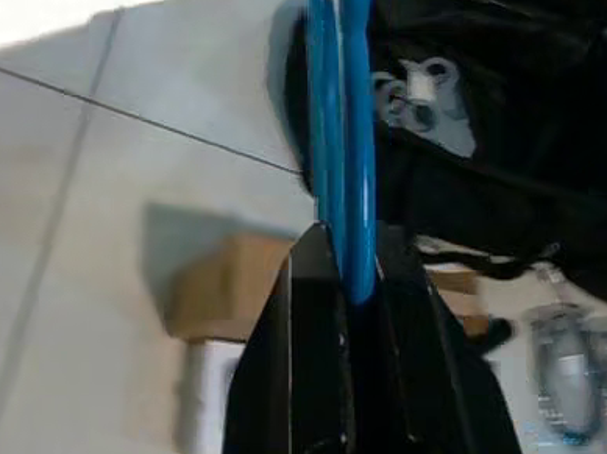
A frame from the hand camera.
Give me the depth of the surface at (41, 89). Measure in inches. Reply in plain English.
The surface at (41, 89) sits 29.1 in from the camera.
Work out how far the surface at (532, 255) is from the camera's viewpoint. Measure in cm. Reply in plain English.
Relative to the camera, the surface at (532, 255) sits at a depth of 94.1 cm.
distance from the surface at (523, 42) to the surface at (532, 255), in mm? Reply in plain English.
The distance of the surface at (523, 42) from the surface at (532, 255) is about 351 mm.
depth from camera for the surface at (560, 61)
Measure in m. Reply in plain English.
The surface at (560, 61) sits 1.046 m from the camera.
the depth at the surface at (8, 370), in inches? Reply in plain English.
Along the camera's viewing axis, the surface at (8, 370) is 25.7 in out.
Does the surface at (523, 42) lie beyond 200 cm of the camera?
No.
